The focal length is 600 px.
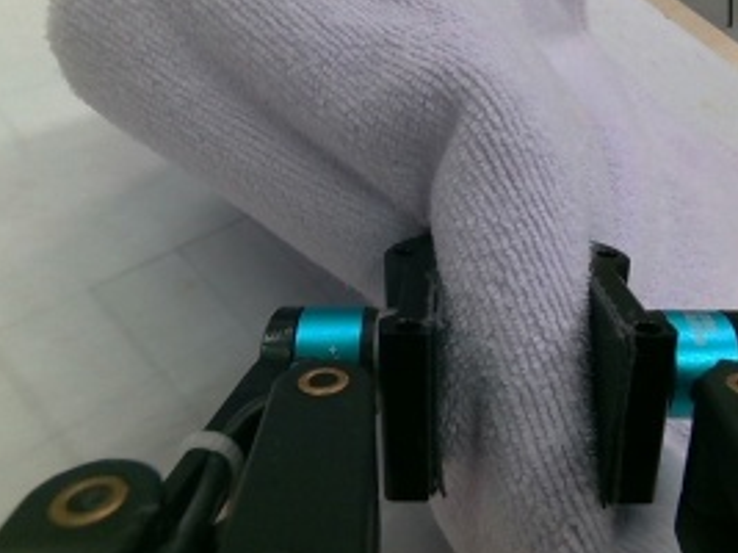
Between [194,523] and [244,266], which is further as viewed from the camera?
[244,266]

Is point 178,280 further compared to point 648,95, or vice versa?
point 648,95

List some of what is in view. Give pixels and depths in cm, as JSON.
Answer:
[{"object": "towel", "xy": [507, 192], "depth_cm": 8.3}]

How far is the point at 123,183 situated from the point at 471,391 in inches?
4.11

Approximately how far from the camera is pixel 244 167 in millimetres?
97

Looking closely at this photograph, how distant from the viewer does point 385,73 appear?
3.41 inches

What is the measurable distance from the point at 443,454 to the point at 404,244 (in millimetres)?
33

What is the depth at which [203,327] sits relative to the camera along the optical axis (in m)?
0.130

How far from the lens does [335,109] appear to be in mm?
89

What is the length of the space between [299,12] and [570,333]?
6.0cm

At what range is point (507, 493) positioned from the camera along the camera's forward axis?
0.249 ft

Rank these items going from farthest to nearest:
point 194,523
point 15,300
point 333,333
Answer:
point 15,300
point 333,333
point 194,523

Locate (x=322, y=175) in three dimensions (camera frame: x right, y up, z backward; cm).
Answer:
(-0.7, 1.6, -9.6)

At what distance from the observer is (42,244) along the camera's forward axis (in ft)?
0.435

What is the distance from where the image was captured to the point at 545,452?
7.5 centimetres

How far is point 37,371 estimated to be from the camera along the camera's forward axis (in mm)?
117

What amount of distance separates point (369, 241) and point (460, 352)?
0.089 feet

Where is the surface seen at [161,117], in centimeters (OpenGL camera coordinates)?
(-3.1, 2.4, -9.4)
